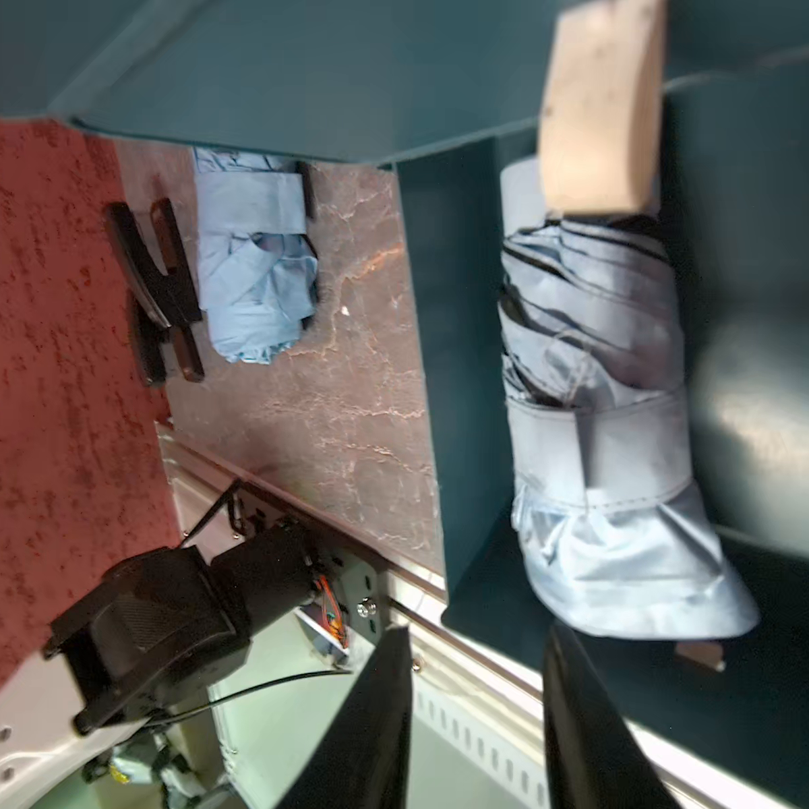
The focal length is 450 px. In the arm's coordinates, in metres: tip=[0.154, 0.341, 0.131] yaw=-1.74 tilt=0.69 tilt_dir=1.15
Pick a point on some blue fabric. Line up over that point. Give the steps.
Blue fabric: at (255, 251)
Going straight down, the gripper lands at: (605, 514)
Gap right in the image ≈ -0.220 m
Gap up in the image ≈ 0.072 m
Image right, in the arm's axes = (cos(yaw), sin(yaw)) = (cos(-1.74), sin(-1.74)) = (-0.168, -0.986)
Image up, in the arm's axes = (-sin(yaw), cos(yaw)) = (0.986, -0.168)
Move = gap right * image right + gap up * image up = -0.220 * (-0.168, -0.986) + 0.072 * (0.986, -0.168) = (0.108, 0.205) m
Target = tip + move = (0.154, 0.341) + (0.108, 0.205) = (0.262, 0.546) m
Distance to move = sqrt(0.108^2 + 0.205^2) = 0.232 m
Lined up to begin with (within 0.02 m)? 0.232 >= 0.02, so no
